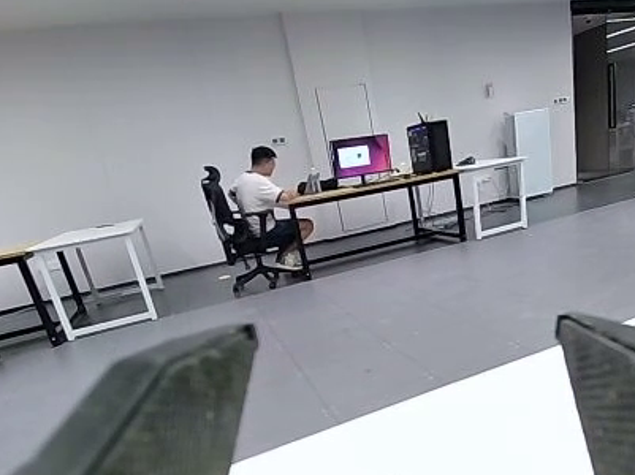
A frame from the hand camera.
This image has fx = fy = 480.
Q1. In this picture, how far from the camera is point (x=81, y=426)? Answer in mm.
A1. 64 mm.

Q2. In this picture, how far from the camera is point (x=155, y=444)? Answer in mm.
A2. 67 mm.

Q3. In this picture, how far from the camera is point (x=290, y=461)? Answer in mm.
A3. 433 mm.

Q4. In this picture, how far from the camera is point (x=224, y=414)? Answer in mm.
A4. 85 mm.

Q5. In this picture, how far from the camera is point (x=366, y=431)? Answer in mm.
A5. 458 mm.

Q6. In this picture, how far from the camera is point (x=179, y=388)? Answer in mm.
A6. 73 mm.

